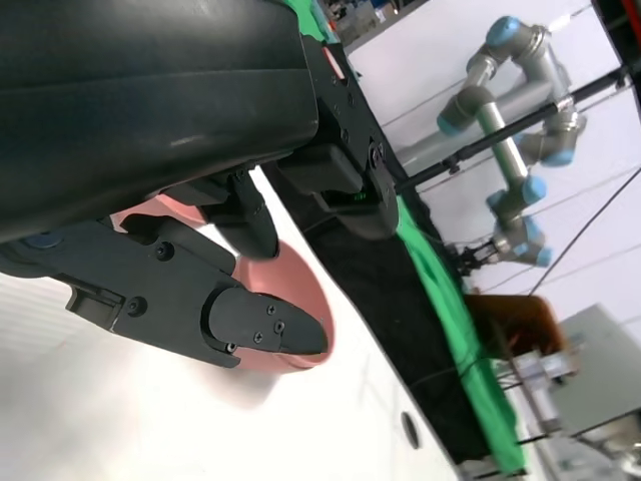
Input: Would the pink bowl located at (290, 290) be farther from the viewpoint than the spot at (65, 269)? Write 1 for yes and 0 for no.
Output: 1
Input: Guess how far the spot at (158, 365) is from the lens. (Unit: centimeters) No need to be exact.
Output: 27 cm, roughly.
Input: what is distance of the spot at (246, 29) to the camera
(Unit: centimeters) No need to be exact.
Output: Around 8 cm.
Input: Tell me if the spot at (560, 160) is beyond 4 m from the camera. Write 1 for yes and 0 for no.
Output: 0
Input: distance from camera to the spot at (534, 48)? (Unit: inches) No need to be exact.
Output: Looks like 59 in.
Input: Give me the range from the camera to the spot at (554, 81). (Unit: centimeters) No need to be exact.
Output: Approximately 155 cm.
